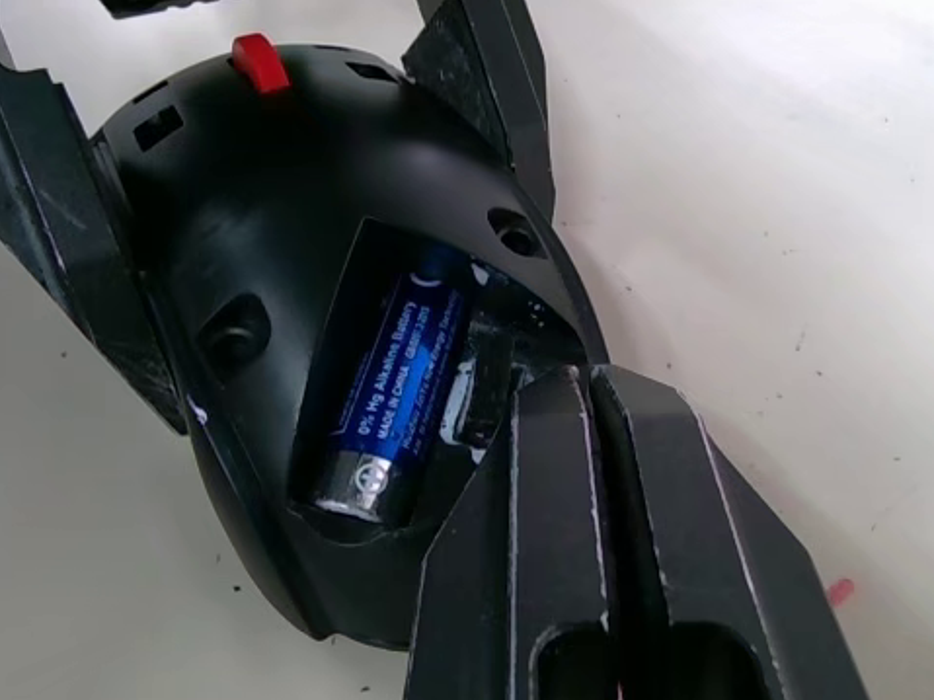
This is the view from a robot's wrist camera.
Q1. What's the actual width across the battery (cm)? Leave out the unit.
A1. 1.3

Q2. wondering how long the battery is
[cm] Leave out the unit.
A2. 3.5

